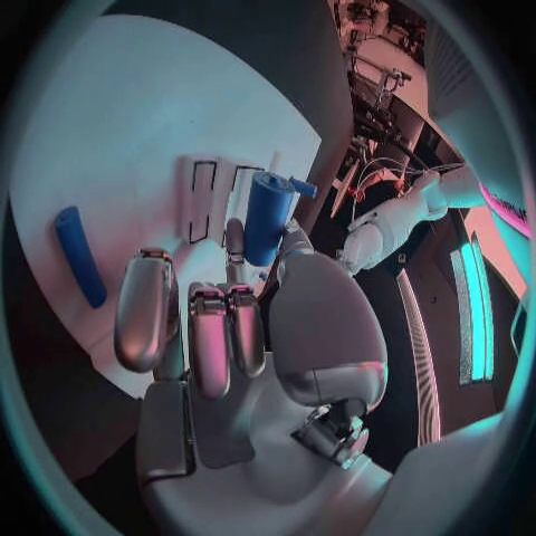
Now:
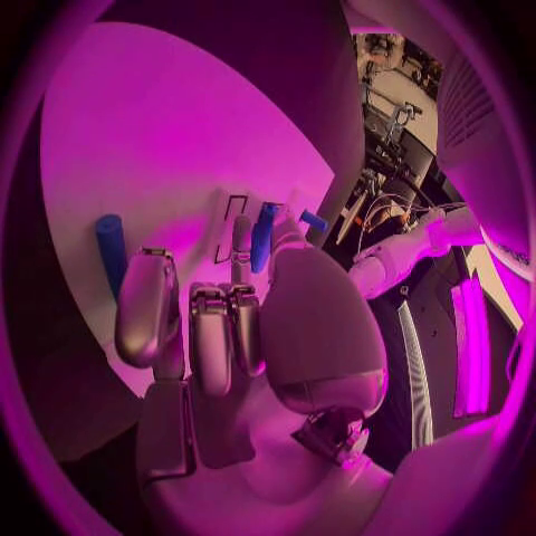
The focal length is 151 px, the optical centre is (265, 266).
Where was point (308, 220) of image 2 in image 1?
[297, 187]
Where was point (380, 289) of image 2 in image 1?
[378, 258]
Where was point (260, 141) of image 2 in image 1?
[228, 100]
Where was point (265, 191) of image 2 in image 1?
[241, 156]
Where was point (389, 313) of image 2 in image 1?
[388, 281]
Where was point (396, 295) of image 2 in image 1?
[395, 263]
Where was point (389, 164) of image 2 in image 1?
[379, 130]
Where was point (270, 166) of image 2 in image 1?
[244, 129]
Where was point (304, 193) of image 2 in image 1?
[288, 159]
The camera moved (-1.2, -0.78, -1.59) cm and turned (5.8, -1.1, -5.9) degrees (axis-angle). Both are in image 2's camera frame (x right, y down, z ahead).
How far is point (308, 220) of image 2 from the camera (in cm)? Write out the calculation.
Match in image 1: (297, 187)
Lens distortion: too large to triangulate
Estimated depth: about 24.0 cm
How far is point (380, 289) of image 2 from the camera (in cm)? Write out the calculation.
Match in image 1: (378, 258)
Lens distortion: too large to triangulate
Estimated depth: about 36.3 cm
